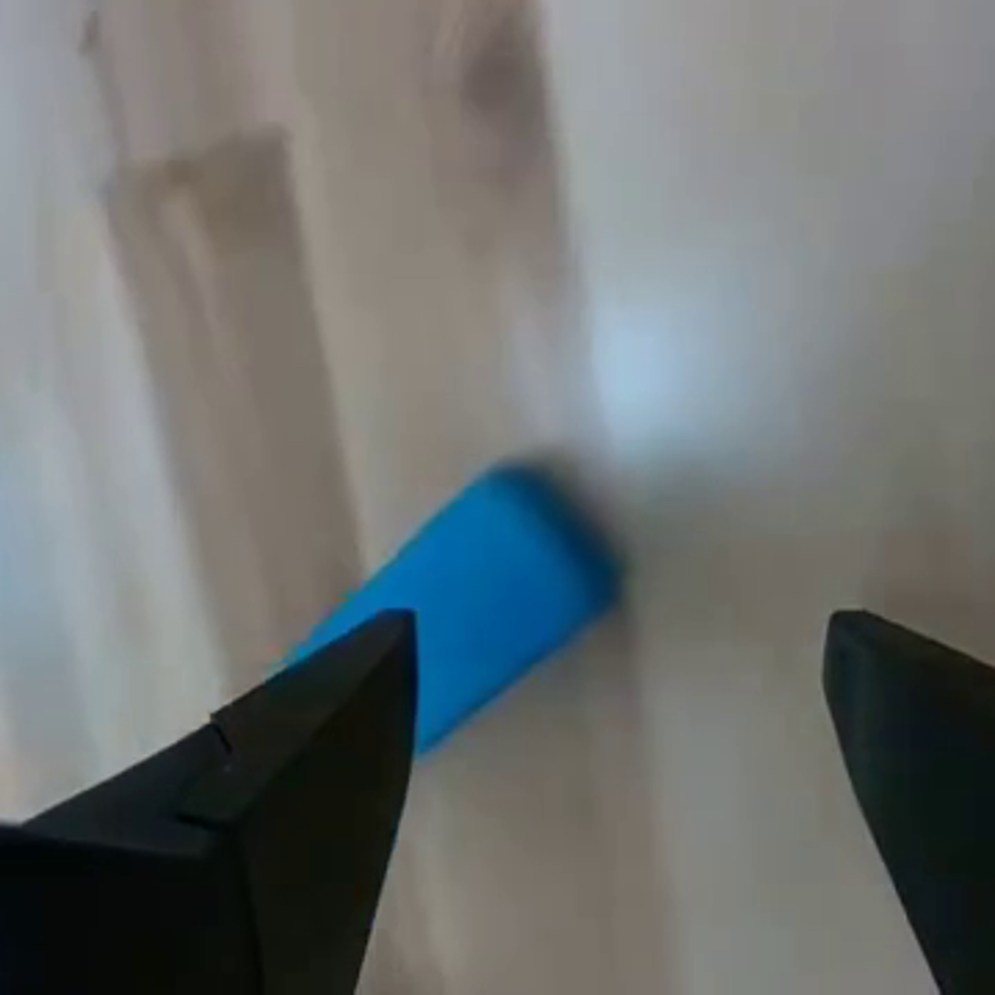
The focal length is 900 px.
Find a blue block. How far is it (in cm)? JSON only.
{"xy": [462, 609], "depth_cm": 12.6}
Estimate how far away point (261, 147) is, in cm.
14.0
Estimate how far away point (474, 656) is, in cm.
12.6
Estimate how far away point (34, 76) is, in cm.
15.3
